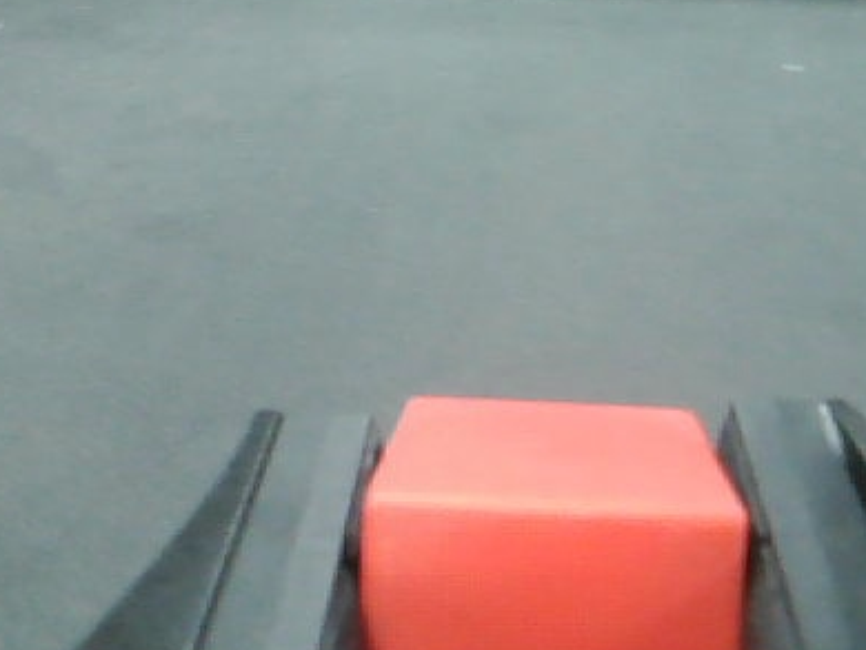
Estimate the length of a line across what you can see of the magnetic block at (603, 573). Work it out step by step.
True span ≈ 3.1 cm
Edges: (363, 573), (742, 573)
Span in pixels = 742 - 363 = 379 px
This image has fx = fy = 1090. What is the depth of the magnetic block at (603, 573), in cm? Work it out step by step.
Depth = focal length · true span / span in pixels = 1090 · 3.1 / 379 = 8.9 cm
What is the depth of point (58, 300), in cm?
61.5
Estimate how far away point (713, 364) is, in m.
0.540
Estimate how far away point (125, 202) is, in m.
0.704
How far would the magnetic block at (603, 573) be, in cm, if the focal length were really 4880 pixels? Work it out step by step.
Depth = focal length · true span / span in pixels = 4880 · 3.1 / 379 = 39.9 cm
